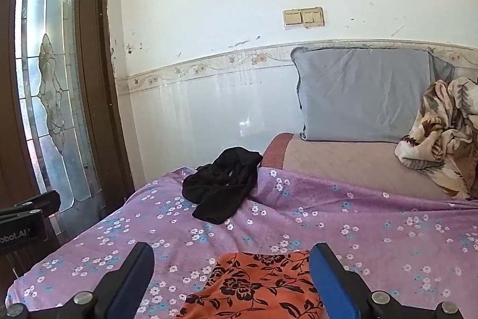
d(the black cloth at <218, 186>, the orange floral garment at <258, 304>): 21.1 in
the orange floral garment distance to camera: 16.9 in
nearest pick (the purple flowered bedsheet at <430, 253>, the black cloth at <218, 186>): The purple flowered bedsheet
